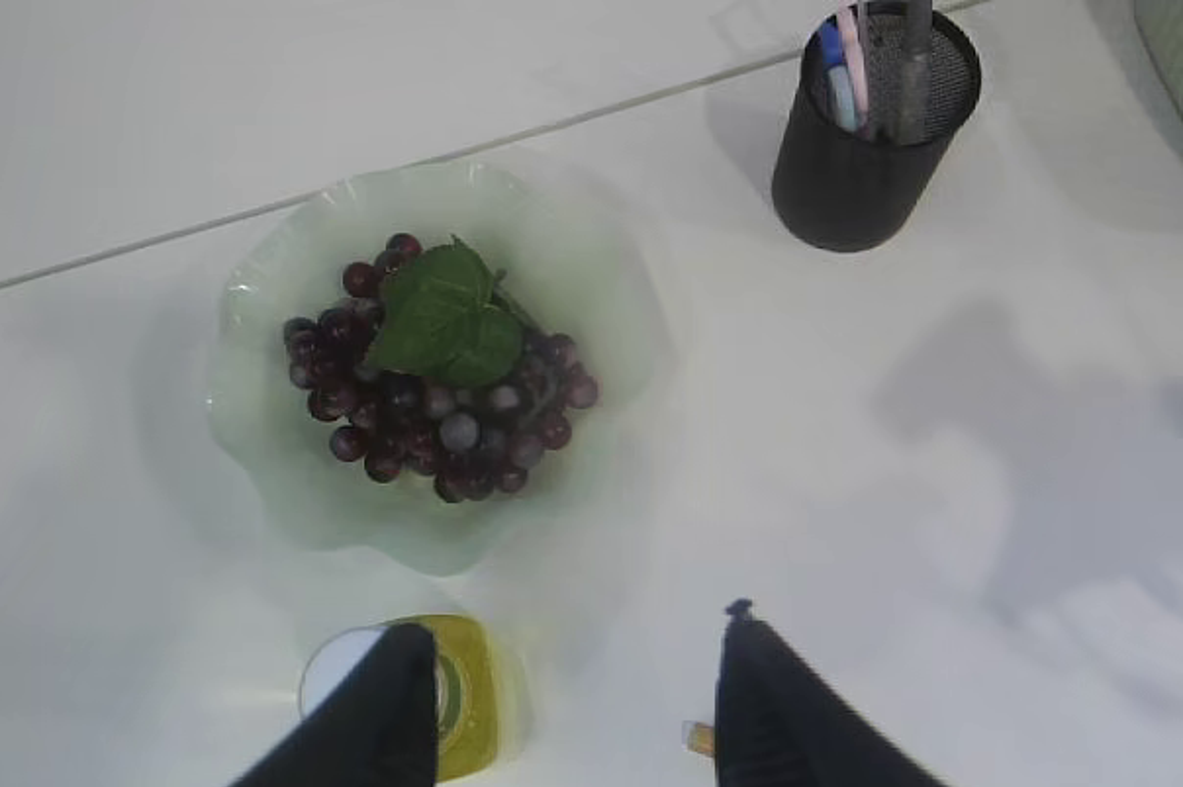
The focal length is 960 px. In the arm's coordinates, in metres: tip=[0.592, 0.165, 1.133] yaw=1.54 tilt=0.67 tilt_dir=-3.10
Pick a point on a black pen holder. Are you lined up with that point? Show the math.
Black pen holder: at (845, 186)
Where the gripper would land, going straight down: (602, 731)
Gap right in the picture ≈ 0.122 m
Gap up in the picture ≈ 0.263 m
Picture right, in the arm's axes = (cos(yaw), sin(yaw)) = (cos(1.54), sin(1.54)) = (0.031, 1.000)
Picture up, in the arm's axes = (-sin(yaw), cos(yaw)) = (-1.000, 0.031)
Move = gap right × picture right + gap up × picture up = 0.122 × (0.031, 1.000) + 0.263 × (-1.000, 0.031) = (-0.259, 0.130) m
New position = tip + move = (0.592, 0.165) + (-0.259, 0.130) = (0.333, 0.295) m
Distance to move = √((-0.259)² + 0.130²) = 0.290 m
Lined up (within 0.02 m)? 0.290 ≥ 0.02, so no
